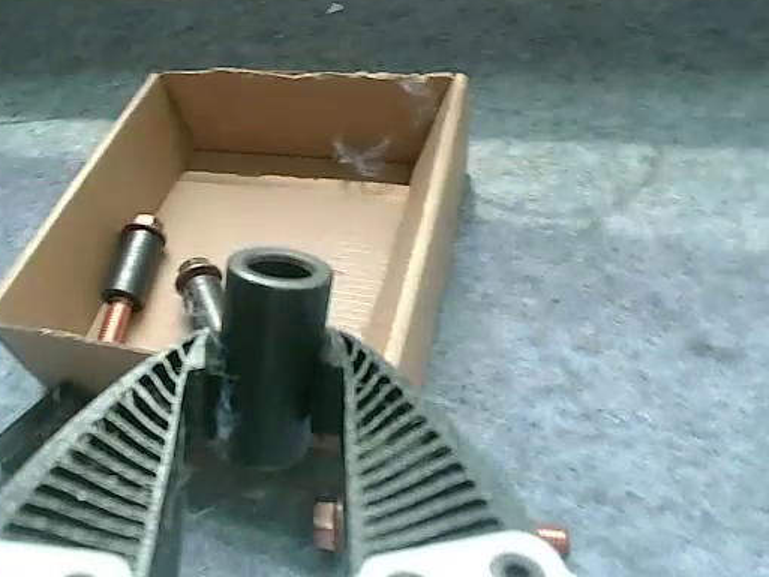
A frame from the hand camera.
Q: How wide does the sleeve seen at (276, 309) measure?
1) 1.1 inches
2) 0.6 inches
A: 2) 0.6 inches
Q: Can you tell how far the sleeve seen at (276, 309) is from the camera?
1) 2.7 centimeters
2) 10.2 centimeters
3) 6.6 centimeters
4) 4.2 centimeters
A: 2) 10.2 centimeters
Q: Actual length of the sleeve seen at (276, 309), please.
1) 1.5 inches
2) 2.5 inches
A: 1) 1.5 inches
